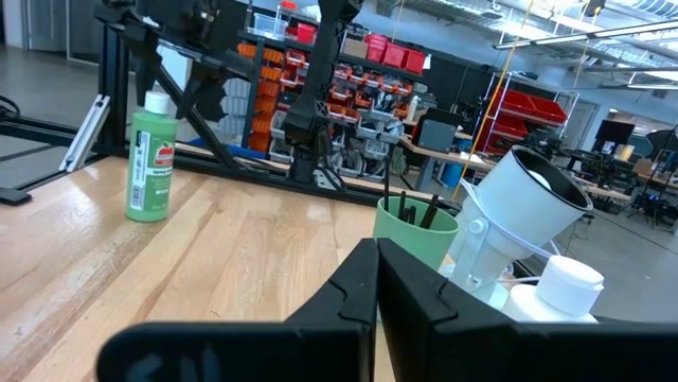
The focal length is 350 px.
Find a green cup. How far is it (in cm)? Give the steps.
Pixel: (427, 243)
Edge pixels: (377, 209), (449, 245)
Size in the image = √((449 - 377)² + (245 - 209)²) = 80 px
Physical size ≈ 7.8 cm
Depth = focal length × physical size / size in the image = 350 × 7.8 / 80 = 34.1 cm
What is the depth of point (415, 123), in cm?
237.9
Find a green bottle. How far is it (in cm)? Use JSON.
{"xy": [154, 125], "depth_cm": 39.6}
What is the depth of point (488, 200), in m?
0.407
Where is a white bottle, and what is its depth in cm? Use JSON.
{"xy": [556, 301], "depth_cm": 21.0}
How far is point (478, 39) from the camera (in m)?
4.770
